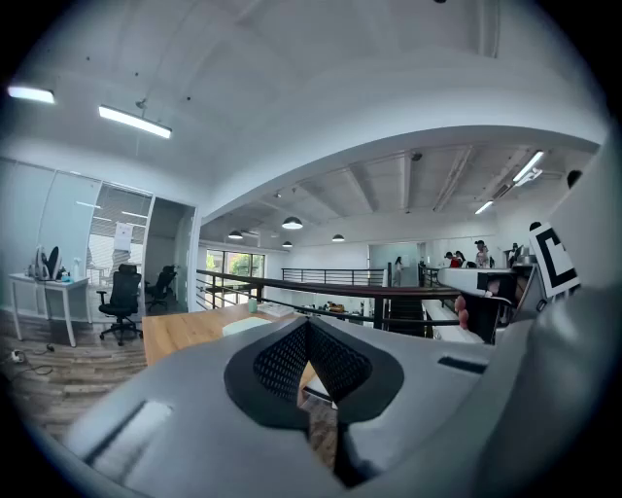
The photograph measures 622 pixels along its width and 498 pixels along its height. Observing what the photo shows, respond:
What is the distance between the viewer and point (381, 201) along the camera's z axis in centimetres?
524.3

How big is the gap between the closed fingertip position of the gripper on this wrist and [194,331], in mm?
916

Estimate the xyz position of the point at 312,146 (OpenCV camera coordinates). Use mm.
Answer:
(43, -1023, 1325)

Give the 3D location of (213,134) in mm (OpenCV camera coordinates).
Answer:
(-1848, -2185, 2145)

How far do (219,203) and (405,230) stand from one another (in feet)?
22.65

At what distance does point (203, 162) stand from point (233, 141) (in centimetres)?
88.3

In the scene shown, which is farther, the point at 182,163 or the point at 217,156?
the point at 217,156

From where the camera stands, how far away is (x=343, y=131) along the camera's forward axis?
1.15 metres

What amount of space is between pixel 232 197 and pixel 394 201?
18.111ft

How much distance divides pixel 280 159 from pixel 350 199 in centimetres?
417.9

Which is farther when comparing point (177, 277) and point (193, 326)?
point (177, 277)

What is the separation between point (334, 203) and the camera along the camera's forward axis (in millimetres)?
5561

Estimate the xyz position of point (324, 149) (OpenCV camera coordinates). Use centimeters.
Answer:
(15.1, -92.4, 123.9)

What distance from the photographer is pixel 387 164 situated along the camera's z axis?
3184mm

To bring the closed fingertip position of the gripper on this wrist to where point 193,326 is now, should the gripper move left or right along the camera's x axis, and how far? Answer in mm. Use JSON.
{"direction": "left", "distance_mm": 686}

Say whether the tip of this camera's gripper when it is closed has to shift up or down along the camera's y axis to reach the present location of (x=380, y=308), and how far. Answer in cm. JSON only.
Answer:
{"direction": "down", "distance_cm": 37.6}

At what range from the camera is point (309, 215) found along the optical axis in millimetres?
6437

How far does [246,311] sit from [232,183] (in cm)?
208.5

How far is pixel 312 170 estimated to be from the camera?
1421mm

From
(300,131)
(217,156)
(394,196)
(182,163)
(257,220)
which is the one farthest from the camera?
(257,220)

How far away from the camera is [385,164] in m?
3.21

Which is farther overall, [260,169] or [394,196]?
[394,196]

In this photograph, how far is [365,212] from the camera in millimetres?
6308

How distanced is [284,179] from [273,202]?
372.2cm

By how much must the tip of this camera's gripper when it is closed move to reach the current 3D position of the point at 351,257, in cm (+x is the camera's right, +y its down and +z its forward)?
(208.5, 46.3, 684.2)

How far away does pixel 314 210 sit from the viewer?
596.4cm

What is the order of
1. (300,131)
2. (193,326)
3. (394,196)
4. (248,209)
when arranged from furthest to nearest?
(248,209)
(394,196)
(300,131)
(193,326)
